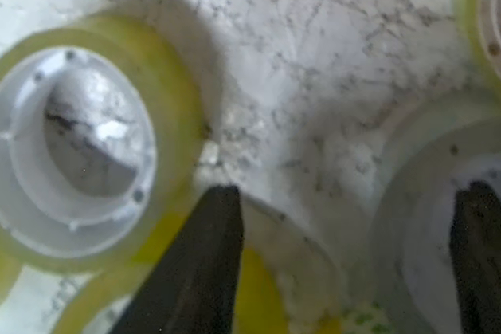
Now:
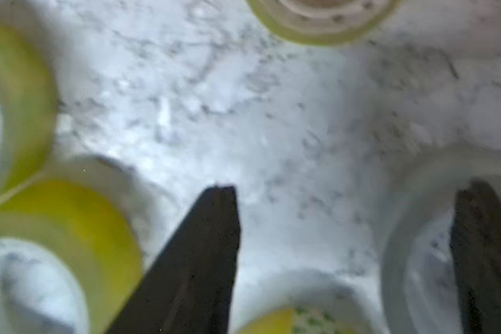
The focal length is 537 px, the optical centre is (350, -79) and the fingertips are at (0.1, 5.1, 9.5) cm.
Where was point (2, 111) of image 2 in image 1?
[154, 141]
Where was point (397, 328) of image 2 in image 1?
out of view
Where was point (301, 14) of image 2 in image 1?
out of view
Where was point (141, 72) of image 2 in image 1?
[304, 105]
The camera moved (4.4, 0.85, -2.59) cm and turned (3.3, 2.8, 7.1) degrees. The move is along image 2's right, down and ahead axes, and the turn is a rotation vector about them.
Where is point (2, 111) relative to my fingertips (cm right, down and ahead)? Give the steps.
In image 1: (154, 141)
Lens distortion: small
With the camera's turn undone = (154, 141) rotated by (-3.3, -2.8, -7.1) degrees = (150, 208)
Parallax in x = 150 - 2 = 148 px
Pixels from centre = 150 - 350 = -200 px
Depth = (focal length * move right - pixels from centre * move ahead) / parallax = (537 * 4.4 - (-200) * (-2.59)) / 148 = (2362.8 - 518) / 148 = 1844.8 / 148 = 12.5 cm
Right of the camera ≈ -8.1 cm
Down from the camera ≈ 4.1 cm
Offset = (right, down, depth) - fingertips = (-8.1, 4.1, 12.5) - (0.1, 5.1, 9.5) = (-8.2, -1.0, 3.0) cm
Between the fingers? no
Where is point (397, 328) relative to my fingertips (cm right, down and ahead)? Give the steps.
In image 1: out of view, so can't triangulate
Depth by eye ≈ 12.7 cm
Right of the camera ≈ 1.1 cm
Down from the camera ≈ 9.0 cm
Offset = (right, down, depth) - fingertips = (1.1, 9.0, 12.7) - (0.1, 5.1, 9.5) = (1.0, 3.9, 3.2) cm
Between the fingers? no
